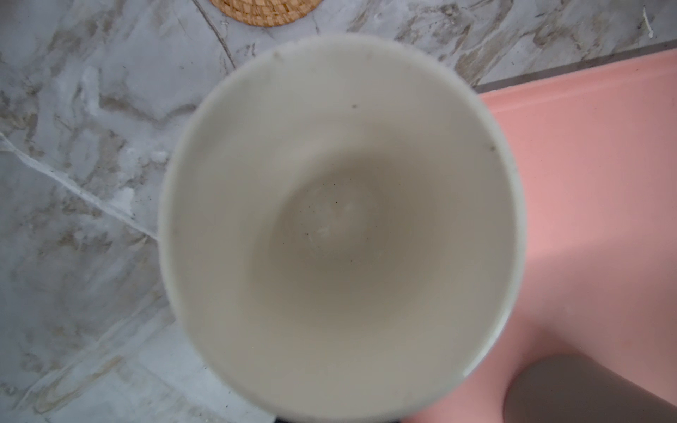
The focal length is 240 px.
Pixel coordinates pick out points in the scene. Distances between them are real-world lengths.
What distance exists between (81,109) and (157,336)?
0.155 meters

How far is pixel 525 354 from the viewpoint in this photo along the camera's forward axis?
15.7 centimetres

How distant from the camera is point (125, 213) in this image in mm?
165

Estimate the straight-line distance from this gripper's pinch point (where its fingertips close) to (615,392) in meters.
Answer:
0.155

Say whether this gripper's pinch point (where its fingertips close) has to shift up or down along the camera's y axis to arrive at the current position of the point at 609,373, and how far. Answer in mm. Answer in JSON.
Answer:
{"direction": "down", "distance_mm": 32}

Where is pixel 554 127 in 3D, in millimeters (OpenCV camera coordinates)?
(140, -57, 151)

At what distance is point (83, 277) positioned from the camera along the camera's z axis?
16.7 centimetres

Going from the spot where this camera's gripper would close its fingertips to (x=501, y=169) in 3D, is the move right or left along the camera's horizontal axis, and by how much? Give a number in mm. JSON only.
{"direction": "right", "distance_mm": 38}

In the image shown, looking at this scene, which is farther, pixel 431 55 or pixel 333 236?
pixel 431 55

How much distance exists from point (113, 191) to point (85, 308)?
81 millimetres

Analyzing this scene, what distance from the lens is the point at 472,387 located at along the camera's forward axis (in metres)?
0.159

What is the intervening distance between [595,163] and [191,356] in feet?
0.967

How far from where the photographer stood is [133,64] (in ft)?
0.529

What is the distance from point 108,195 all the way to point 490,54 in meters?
0.271

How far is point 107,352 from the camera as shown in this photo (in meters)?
0.169

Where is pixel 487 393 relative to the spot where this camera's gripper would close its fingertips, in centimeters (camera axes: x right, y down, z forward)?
(10.4, 5.6, 6.5)

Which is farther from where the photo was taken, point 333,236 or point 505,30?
point 505,30

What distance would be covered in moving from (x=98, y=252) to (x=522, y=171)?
0.292 meters

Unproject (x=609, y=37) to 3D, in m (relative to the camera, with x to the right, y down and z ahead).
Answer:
(0.175, -0.111, 0.152)

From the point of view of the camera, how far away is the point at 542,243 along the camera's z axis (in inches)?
6.08

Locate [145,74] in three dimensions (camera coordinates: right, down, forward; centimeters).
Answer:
(-12.8, -9.4, 16.1)

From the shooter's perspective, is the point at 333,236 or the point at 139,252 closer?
the point at 333,236

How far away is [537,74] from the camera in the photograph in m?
0.154

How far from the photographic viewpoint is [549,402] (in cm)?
13.5
